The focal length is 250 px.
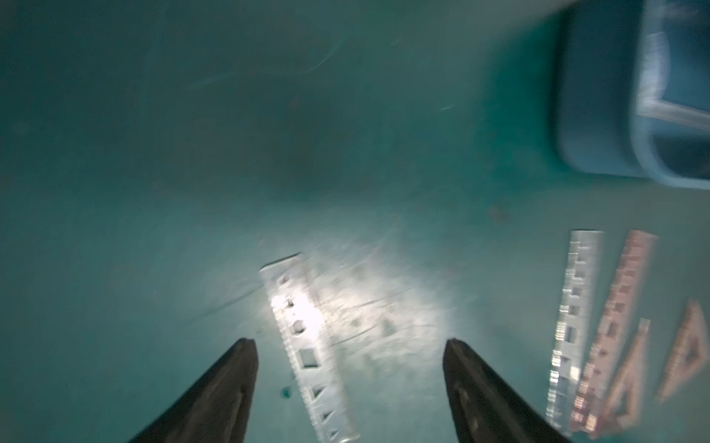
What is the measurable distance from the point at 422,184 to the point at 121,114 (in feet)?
0.684

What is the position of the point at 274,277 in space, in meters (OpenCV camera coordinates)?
(-0.057, 0.043, 0.185)

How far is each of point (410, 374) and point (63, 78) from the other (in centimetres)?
31.3

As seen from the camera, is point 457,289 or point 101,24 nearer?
point 101,24

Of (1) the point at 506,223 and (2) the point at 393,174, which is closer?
(2) the point at 393,174

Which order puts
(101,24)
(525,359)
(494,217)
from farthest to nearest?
(525,359)
(494,217)
(101,24)

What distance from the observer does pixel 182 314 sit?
17.5cm

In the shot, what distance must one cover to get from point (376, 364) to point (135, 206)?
20.9 cm

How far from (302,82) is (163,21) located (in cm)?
8.9

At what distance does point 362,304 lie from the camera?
0.201 meters

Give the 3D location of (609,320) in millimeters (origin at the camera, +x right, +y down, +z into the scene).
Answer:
(269, 103, 258)

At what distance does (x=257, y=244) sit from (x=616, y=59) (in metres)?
0.275

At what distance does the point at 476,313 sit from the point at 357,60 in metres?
0.222

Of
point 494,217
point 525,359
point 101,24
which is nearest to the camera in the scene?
point 101,24

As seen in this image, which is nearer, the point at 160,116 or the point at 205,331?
the point at 160,116

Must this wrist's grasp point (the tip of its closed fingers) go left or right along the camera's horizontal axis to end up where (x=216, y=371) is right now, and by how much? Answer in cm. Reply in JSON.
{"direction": "left", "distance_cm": 4.3}

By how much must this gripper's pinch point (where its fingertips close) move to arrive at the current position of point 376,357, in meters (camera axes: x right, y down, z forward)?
(0.021, 0.062, 0.114)

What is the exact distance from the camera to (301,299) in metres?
0.191

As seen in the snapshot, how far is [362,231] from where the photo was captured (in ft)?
0.637

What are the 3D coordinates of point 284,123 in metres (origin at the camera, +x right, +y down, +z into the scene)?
(-0.047, -0.060, 0.174)

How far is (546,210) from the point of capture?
227mm

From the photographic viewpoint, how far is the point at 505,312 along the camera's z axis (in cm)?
23.0

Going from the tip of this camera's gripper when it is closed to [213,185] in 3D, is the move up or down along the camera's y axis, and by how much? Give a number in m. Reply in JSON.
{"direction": "up", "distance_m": 0.070}

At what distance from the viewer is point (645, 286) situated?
26.3 centimetres

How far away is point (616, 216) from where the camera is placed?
24.5cm

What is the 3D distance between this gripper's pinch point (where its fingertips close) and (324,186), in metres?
0.115

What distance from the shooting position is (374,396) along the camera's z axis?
0.699 ft
